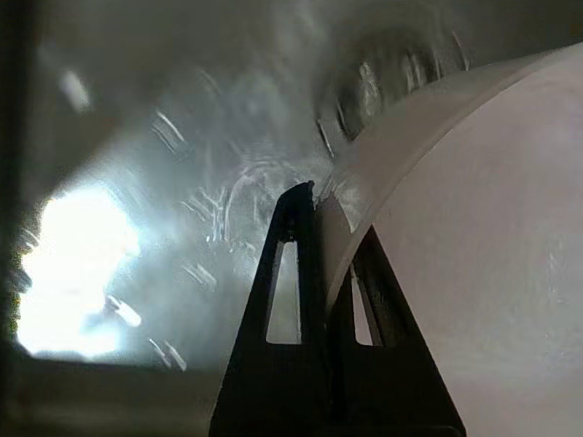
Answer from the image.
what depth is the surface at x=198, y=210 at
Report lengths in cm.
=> 33.2 centimeters
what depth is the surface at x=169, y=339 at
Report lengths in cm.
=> 34.9 centimeters
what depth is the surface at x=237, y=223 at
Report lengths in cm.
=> 34.2 centimeters
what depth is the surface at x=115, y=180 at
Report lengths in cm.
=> 31.1 centimeters
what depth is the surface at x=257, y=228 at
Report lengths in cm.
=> 34.8 centimeters
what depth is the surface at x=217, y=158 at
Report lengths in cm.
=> 32.7 centimeters
